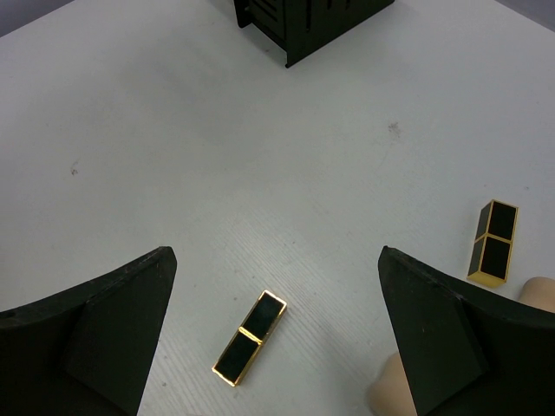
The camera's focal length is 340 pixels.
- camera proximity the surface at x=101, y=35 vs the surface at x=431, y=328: the surface at x=431, y=328
